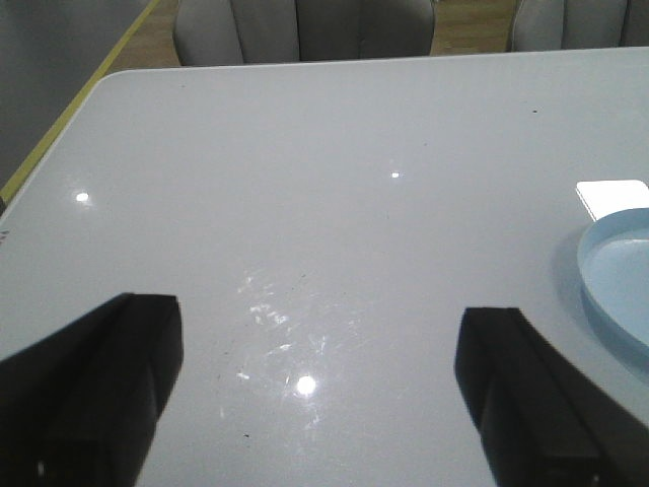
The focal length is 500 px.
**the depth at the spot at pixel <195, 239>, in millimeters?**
The spot at pixel <195, 239> sits about 502 mm away.

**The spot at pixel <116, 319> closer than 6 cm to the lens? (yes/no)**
No

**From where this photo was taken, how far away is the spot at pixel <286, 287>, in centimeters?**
Somewhere near 44.8 cm.

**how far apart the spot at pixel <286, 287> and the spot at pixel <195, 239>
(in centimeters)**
Looks like 11.8 cm.

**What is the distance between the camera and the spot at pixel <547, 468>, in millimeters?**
About 69 mm from the camera.

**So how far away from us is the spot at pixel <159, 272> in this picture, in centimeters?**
The spot at pixel <159, 272> sits about 47.1 cm away.

